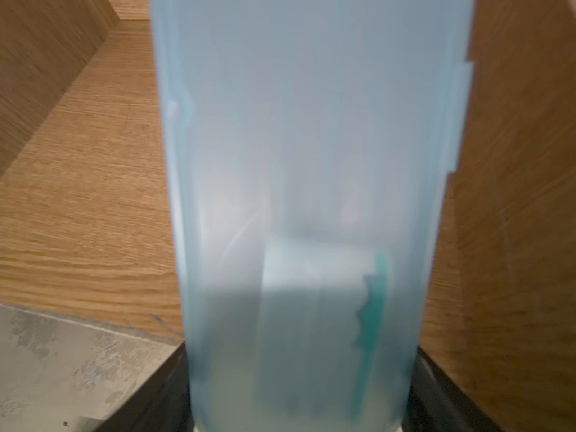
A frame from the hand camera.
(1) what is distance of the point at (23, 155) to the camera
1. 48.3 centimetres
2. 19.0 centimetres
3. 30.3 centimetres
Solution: 2
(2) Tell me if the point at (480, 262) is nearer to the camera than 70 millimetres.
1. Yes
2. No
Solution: 2
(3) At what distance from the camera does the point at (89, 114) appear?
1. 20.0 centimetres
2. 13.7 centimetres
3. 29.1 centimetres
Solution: 1
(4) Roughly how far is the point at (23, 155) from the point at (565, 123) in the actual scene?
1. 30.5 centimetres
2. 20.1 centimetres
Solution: 1
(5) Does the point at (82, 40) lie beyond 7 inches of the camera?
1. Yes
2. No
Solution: 1
